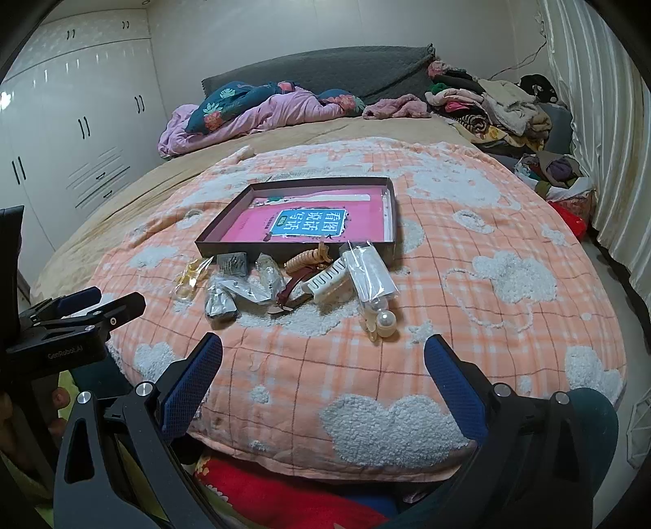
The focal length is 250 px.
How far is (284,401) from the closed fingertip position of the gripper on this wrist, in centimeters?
13.8

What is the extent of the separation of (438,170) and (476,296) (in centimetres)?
44.0

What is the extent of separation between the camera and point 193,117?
1.294m

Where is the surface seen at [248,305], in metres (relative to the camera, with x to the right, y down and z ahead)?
(-0.096, 0.050, 0.311)

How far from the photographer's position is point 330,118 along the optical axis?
55.58 inches

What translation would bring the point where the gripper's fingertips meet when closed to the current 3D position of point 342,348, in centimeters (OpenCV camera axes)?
(1.9, 4.6, 11.8)

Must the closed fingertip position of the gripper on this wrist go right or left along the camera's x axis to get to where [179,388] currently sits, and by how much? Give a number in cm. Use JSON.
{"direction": "left", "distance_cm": 5.3}

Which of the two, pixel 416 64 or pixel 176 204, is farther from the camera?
pixel 416 64

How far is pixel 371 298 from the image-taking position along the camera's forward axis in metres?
0.247

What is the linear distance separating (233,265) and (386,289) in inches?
8.38

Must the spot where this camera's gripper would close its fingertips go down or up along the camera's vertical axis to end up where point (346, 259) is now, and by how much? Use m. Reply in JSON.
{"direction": "up", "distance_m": 0.045}

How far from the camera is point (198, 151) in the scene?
1371 millimetres

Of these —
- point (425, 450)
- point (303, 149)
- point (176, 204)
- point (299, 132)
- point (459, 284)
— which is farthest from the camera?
point (299, 132)

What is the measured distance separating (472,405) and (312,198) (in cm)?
47.8

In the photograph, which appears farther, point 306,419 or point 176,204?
point 176,204

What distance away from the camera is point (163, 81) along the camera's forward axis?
1.861 meters

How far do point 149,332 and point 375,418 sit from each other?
1.052ft

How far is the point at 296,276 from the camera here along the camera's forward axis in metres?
0.304

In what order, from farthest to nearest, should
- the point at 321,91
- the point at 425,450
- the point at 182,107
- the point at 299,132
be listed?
the point at 321,91 → the point at 182,107 → the point at 299,132 → the point at 425,450

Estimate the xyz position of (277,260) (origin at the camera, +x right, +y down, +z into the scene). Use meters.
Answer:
(-0.064, -0.010, 0.348)

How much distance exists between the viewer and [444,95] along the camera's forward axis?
4.061ft

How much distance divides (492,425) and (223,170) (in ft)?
2.922

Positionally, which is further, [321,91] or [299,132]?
[321,91]

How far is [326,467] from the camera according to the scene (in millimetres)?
201

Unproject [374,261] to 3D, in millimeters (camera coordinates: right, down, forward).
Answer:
(58, -7, 276)

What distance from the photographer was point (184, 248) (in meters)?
0.431

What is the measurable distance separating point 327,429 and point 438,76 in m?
2.123
